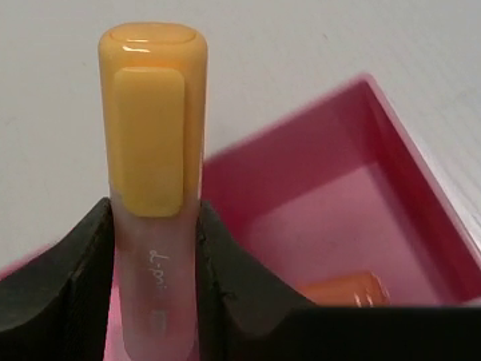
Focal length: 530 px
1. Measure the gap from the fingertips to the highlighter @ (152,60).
55 mm.
